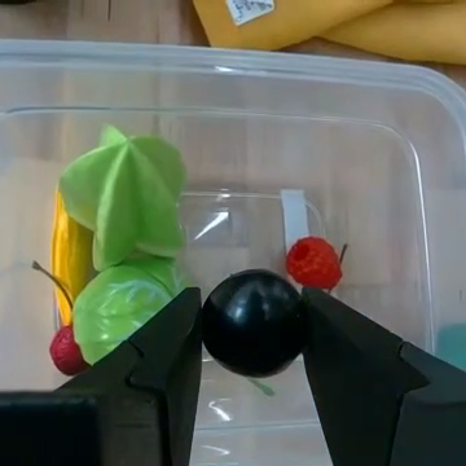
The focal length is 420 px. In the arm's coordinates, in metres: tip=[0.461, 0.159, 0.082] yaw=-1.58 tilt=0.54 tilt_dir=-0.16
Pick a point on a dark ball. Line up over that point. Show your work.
Dark ball: at (253, 310)
Where the gripper would land: (259, 310)
Gap right in the picture ~ -0.005 m
Gap up in the picture ~ 0.000 m
Picture right, in the arm's axes = (cos(yaw), sin(yaw)) = (cos(-1.58), sin(-1.58)) = (-0.009, -1.000)
Picture up, in the arm's axes = (-sin(yaw), cos(yaw)) = (1.000, -0.009)
Move = gap right * picture right + gap up * picture up = -0.005 * (-0.009, -1.000) + 0.000 * (1.000, -0.009) = (0.000, 0.005) m
New position = tip + move = (0.461, 0.159) + (0.000, 0.005) = (0.461, 0.164) m
Distance to move = sqrt(0.000**2 + 0.005**2) = 0.005 m
Lined up to begin with (within 0.02 m)? 0.005 < 0.02, so yes
